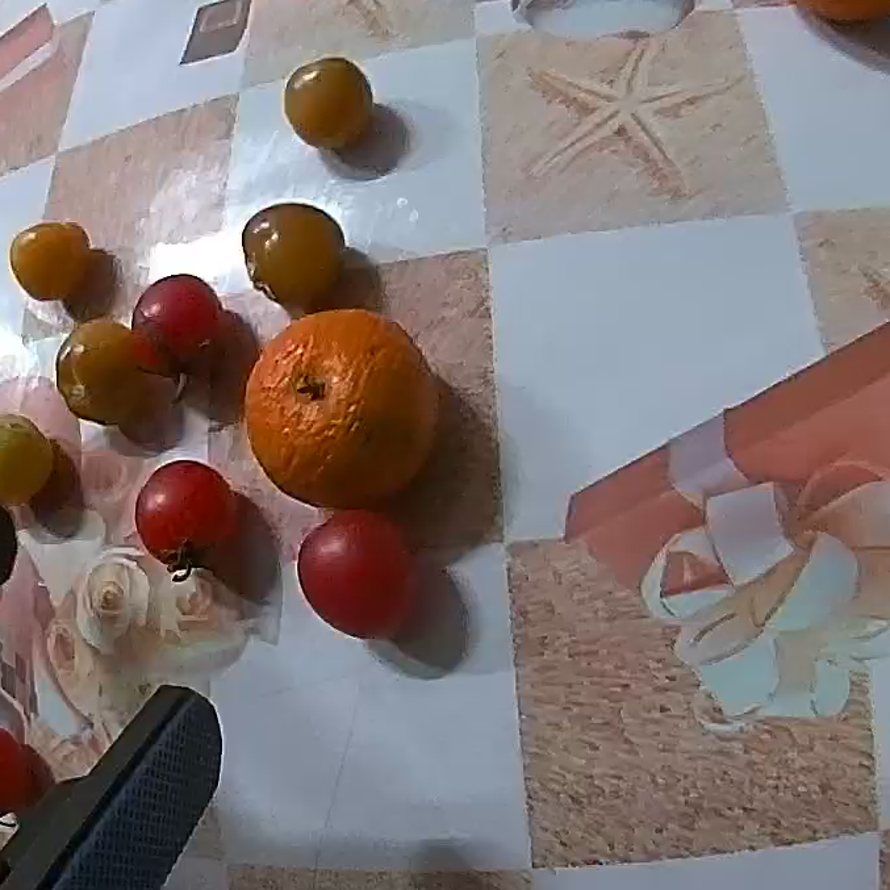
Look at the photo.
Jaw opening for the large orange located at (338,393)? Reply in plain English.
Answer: Around 0.035 metres, I'd say.
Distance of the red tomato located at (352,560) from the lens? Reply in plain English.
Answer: 0.137 metres, roughly.
